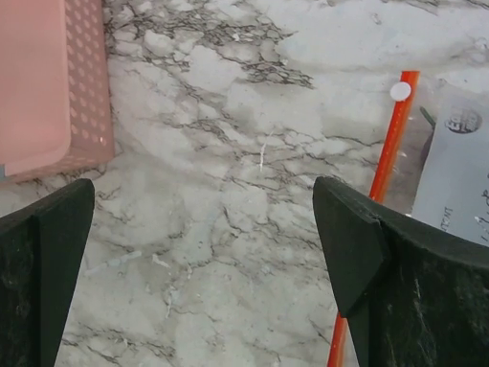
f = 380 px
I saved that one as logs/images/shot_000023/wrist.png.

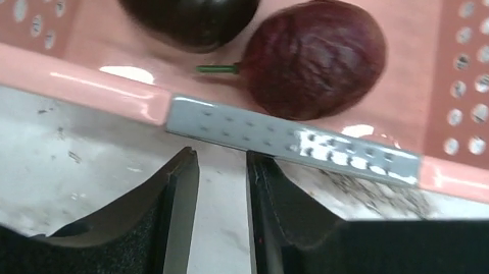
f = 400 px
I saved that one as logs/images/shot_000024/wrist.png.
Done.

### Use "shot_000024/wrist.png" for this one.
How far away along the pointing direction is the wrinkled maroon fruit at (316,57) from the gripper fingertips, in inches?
Around 1.2 in forward.

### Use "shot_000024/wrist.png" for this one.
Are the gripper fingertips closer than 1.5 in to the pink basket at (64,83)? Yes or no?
No.

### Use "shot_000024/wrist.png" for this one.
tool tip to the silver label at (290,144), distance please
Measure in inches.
It measures 1.7 in.

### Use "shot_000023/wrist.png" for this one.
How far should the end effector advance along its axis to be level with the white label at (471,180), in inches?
Something like 1.9 in.

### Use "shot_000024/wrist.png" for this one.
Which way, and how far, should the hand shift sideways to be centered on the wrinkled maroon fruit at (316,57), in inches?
1.4 in right, approximately.

